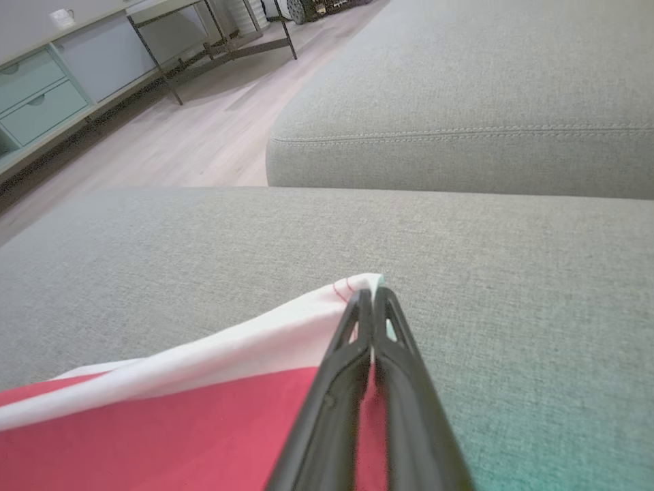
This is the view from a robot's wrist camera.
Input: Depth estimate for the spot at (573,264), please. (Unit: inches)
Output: The depth is 5.8 inches.
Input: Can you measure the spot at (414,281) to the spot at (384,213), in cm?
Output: Roughly 7.3 centimetres.
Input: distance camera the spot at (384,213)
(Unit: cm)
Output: I'd estimate 23.0 centimetres.
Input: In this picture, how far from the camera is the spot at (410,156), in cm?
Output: 38.2 centimetres or so.
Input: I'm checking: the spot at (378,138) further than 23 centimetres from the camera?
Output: Yes.
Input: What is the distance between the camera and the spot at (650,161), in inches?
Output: The spot at (650,161) sits about 10.8 inches away.
